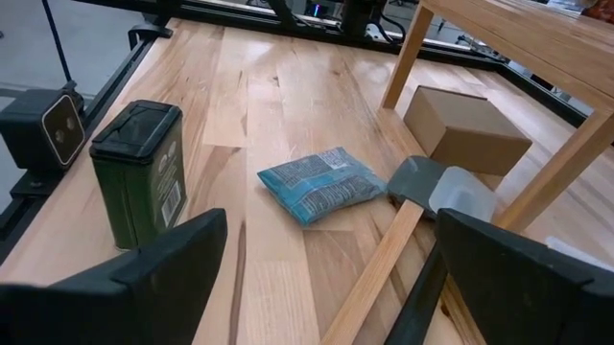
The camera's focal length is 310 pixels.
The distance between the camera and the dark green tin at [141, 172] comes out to 16.5cm.
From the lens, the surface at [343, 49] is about 62.1cm away.
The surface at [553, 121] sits 54.7cm from the camera.
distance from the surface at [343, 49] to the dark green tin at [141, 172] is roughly 54.3cm
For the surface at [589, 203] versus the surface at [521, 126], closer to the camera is the surface at [589, 203].
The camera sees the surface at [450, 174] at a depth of 29.6cm.
